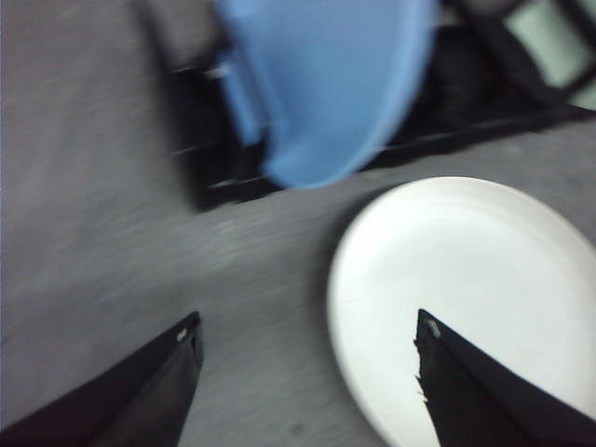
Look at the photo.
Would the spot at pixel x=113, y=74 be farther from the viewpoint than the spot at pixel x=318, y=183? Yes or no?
yes
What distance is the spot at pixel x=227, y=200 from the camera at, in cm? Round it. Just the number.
31
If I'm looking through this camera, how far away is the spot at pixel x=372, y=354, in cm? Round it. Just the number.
28
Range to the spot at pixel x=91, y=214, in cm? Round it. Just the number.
29
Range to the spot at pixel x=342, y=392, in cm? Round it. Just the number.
27
